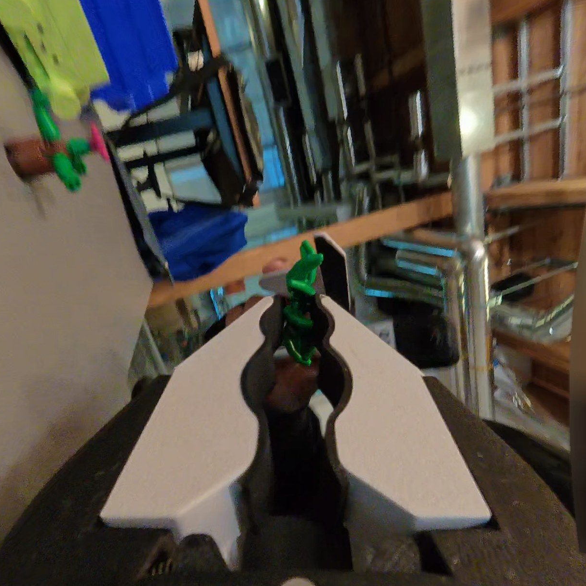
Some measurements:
Give me the depth of the spot at (460, 62). Answer in cm.
253.6 cm.
I'm trying to figure out how much farther back the spot at (67, 388) is than the spot at (263, 470). Any idea? Answer in cm.
7.4 cm.
What distance separates the spot at (537, 191) from the camera? Answer in cm.
271.1 cm.
the camera and the spot at (579, 103) more than 100 cm apart?
Yes.
